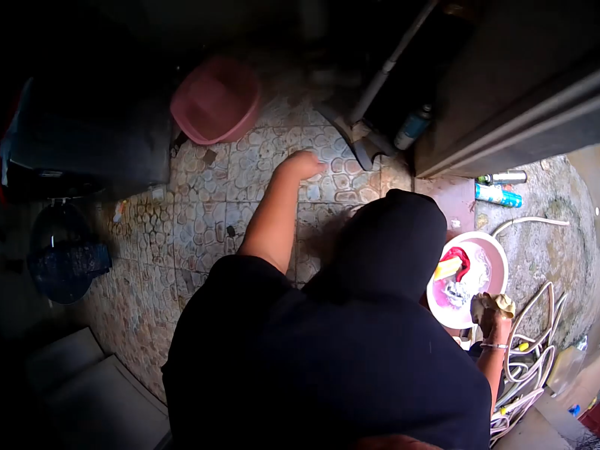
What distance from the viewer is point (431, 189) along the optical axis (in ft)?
2.406

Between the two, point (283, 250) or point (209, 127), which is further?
point (209, 127)

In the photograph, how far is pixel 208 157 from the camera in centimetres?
89.2

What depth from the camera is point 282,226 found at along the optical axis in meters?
0.367

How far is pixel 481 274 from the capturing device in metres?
0.654

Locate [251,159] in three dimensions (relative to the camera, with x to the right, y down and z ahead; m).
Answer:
(-0.193, -0.254, 0.864)

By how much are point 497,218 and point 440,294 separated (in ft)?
1.497

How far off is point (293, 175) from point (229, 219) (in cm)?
54.4

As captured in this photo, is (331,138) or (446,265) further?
(331,138)

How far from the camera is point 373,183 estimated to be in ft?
2.581

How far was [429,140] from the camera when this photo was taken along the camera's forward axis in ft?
1.914

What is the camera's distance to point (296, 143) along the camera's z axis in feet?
2.744

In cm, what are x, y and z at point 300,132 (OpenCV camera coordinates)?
(-0.5, -35.2, 83.2)

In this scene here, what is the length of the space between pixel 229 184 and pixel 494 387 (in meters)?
1.039

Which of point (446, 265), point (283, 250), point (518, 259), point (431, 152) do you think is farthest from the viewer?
point (518, 259)

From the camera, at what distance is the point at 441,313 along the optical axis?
67.4 cm

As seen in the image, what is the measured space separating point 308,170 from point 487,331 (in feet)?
1.769

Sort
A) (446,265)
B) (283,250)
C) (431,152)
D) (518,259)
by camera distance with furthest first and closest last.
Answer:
(518,259), (446,265), (431,152), (283,250)

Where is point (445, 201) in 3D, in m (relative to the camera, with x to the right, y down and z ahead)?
(0.528, -0.094, 0.726)

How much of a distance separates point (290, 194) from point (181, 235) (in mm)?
755

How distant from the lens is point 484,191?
0.693 metres

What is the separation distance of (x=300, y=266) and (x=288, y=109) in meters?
0.610
